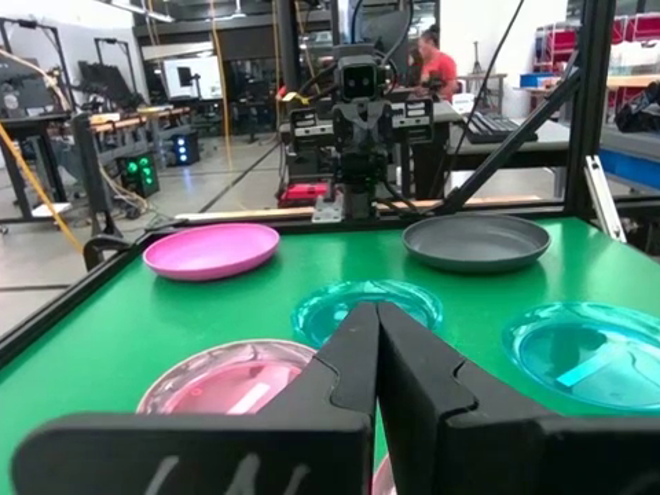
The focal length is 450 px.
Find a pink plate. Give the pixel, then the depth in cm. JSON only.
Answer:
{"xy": [227, 381], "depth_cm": 38.7}

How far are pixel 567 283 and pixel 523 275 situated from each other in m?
0.05

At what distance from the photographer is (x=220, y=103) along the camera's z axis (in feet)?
16.02

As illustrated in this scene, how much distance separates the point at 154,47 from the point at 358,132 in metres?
5.00

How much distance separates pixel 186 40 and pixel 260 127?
1148 millimetres

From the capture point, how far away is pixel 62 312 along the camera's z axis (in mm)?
537

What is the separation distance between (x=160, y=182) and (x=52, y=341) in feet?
14.33

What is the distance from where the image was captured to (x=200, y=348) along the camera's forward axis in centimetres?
44.6

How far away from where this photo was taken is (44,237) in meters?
3.68

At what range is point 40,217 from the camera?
3868mm

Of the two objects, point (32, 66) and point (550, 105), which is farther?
point (32, 66)

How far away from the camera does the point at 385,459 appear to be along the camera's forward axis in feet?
0.93

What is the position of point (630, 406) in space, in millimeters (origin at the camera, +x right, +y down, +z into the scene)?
(215, 114, 311)

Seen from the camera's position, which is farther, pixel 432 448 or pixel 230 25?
pixel 230 25

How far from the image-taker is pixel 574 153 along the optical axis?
0.71 m

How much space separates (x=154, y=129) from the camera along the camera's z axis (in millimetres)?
4634

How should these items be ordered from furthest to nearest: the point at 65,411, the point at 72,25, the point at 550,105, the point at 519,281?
the point at 72,25, the point at 550,105, the point at 519,281, the point at 65,411

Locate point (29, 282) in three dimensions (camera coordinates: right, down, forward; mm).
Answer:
(-1917, 224, 2844)
